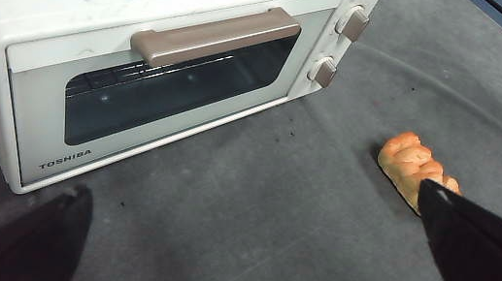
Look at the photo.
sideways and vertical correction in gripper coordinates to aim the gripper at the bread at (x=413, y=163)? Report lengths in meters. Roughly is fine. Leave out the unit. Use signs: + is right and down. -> 0.18, 0.18
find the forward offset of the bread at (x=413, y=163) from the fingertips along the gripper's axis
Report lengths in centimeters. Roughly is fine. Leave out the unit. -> 34
